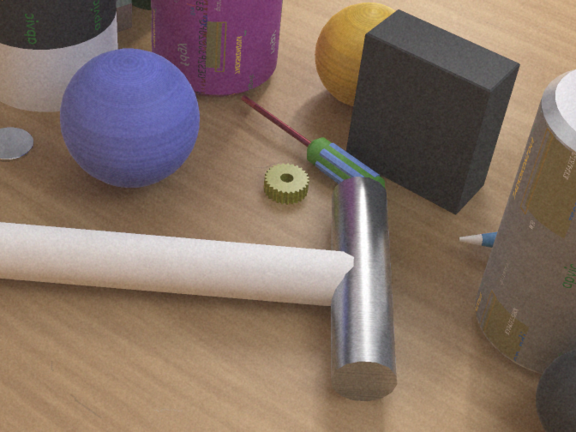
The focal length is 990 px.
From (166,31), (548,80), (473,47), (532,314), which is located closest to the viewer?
(532,314)

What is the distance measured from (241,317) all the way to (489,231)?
0.449ft

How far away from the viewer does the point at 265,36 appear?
1.733 ft

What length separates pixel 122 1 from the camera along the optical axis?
1.899 ft

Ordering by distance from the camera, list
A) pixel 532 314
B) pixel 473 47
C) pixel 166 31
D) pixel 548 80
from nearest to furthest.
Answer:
pixel 532 314, pixel 473 47, pixel 166 31, pixel 548 80

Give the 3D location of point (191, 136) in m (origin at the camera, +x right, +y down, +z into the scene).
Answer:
(-0.046, -0.037, 0.466)

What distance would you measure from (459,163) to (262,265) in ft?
0.377

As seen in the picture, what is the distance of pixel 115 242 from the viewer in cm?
42.7

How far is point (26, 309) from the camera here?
16.88 inches

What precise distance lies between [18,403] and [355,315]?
0.461ft

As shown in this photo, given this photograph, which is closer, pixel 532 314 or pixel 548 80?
pixel 532 314

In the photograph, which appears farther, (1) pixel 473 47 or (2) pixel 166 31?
(2) pixel 166 31

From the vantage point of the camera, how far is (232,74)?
0.532m

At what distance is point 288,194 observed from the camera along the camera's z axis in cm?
48.5

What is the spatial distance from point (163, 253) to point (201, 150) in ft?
0.336

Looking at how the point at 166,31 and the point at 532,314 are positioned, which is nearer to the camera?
the point at 532,314

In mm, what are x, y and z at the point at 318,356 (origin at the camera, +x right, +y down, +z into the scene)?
(13, 60, 424)

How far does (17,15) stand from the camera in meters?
0.484

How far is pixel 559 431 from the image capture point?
381 millimetres

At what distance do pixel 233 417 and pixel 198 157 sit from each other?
0.527ft

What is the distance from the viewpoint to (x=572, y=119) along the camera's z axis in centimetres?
35.7

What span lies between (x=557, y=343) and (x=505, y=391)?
31mm

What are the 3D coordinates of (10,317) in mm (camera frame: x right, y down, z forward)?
(-120, 44, 425)
